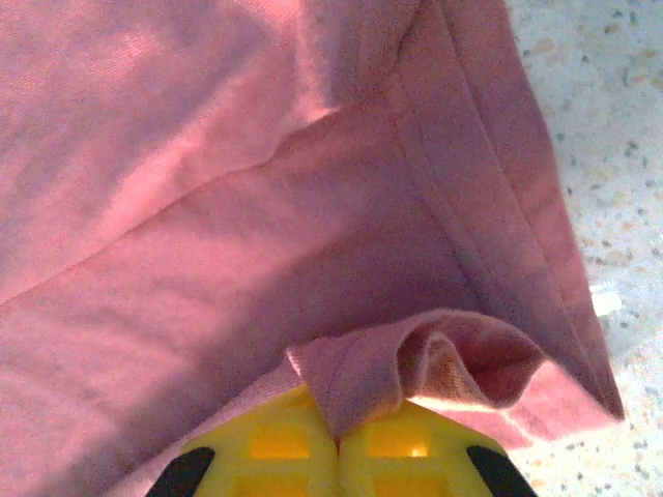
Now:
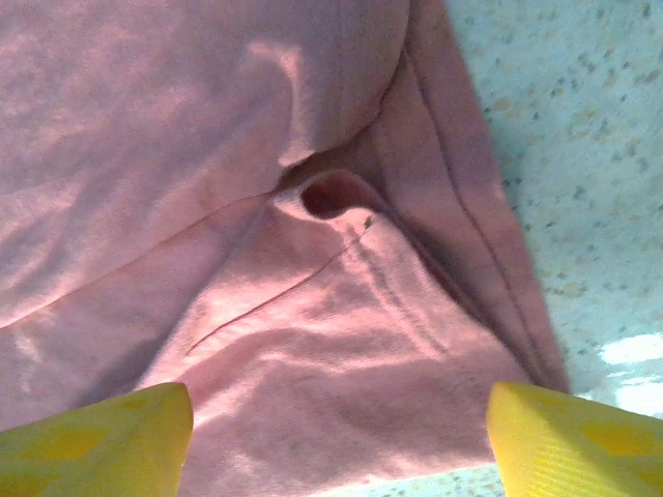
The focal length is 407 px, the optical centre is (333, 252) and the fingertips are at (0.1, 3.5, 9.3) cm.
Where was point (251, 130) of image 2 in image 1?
[238, 88]
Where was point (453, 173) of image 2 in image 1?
[490, 133]
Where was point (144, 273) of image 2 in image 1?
[110, 267]
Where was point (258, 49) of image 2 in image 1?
out of view
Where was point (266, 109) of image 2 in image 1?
[258, 59]
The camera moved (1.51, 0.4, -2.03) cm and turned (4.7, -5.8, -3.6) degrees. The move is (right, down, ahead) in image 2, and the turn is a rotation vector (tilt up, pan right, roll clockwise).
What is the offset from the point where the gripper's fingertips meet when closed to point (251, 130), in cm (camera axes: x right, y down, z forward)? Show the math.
Same point in image 1: (238, 88)
Lens distortion: small
Corrected for the turn = (238, 88) rotated by (-4.7, 5.8, 3.6) degrees = (292, 124)
Disparity in x = 292 - 251 = 41 px
Pixels from centre = 292 - 333 = -41 px
Depth = (focal length * move right - pixels from centre * move ahead) / disparity = (407 * 1.51 - (-41) * (-2.03)) / 41 = (614.57 - 83.23) / 41 = 531.34 / 41 = 13.0 cm
Right of the camera = (x - centre x) * depth / focal length = (251 - 333) * 13.0 / 407 = -2.6 cm
Down from the camera = (y - centre y) * depth / focal length = (130 - 252) * 13.0 / 407 = -3.9 cm
Offset = (right, down, depth) - fingertips = (-2.6, -3.9, 13.0) - (0.1, 3.5, 9.3) = (-2.7, -7.4, 3.7) cm
Is that point where the fingertips would close? no
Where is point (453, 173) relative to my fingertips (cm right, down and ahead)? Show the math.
Same point in image 1: (490, 133)
Lens distortion: small
Corrected for the turn = (490, 133) rotated by (-4.7, 5.8, 3.6) degrees = (542, 175)
Disparity in x = 542 - 453 = 89 px
Pixels from centre = 542 - 333 = 209 px
Depth = (focal length * move right - pixels from centre * move ahead) / disparity = (407 * 1.51 - 209 * (-2.03)) / 89 = (614.57 - (-424.27)) / 89 = 1038.84 / 89 = 11.7 cm
Right of the camera = (x - centre x) * depth / focal length = (453 - 333) * 11.7 / 407 = 3.4 cm
Down from the camera = (y - centre y) * depth / focal length = (173 - 252) * 11.7 / 407 = -2.3 cm
Offset = (right, down, depth) - fingertips = (3.4, -2.3, 11.7) - (0.1, 3.5, 9.3) = (3.3, -5.8, 2.4) cm
Is that point where the fingertips would close? no
